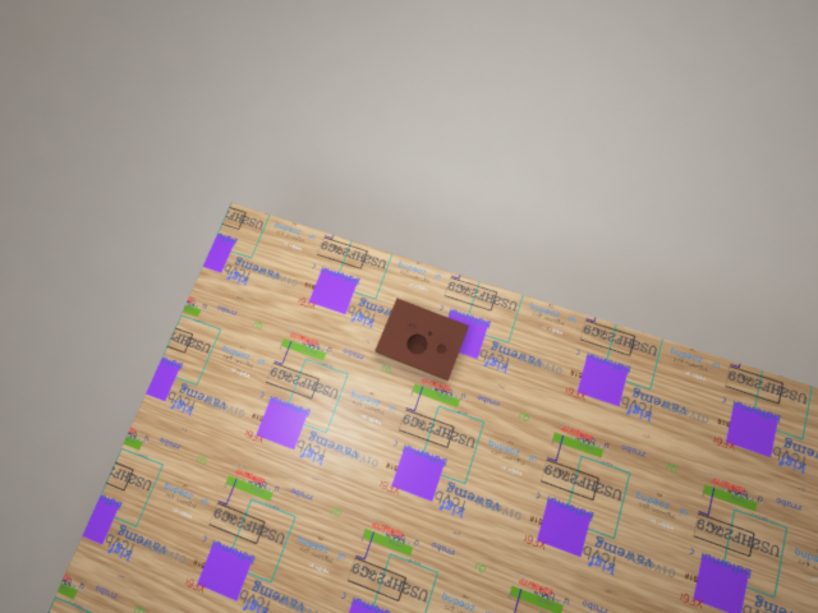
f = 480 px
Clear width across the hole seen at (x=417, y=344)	0.04 metres
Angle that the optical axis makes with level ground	77 deg
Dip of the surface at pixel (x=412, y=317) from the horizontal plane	0 deg
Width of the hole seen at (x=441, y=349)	0.02 metres
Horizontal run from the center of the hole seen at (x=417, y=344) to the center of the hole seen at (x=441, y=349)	0.05 metres
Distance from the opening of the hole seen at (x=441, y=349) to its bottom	0.01 metres
